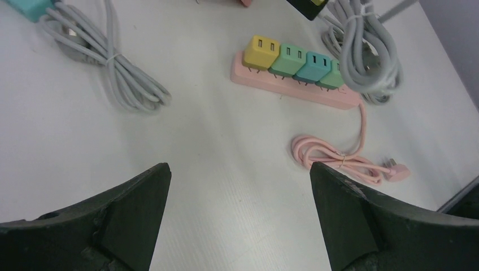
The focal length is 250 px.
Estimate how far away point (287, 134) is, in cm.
39.0
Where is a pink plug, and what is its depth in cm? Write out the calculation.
Pixel: (400, 173)
Edge pixels: (391, 182), (400, 164)
Apparent span = √((400 - 391)² + (182 - 164)²) = 20 px
True span ≈ 3.5 cm
Depth = focal length · true span / apparent span = 250 · 3.5 / 20 = 43.8 cm
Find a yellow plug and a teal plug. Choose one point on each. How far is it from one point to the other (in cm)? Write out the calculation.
Yellow plug: at (261, 52), depth ≈ 32.6 cm
Teal plug: at (290, 61), depth ≈ 34.1 cm
Offset in the image plane ≈ 4.1 cm
Depth offset = 34.1 - 32.6 = 1.5 cm
Distance = √(offset in the image plane² + depth offset²) = √(4.1² + 1.5²) = 4.4 cm
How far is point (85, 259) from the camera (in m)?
0.069
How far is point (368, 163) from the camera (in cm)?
40.5
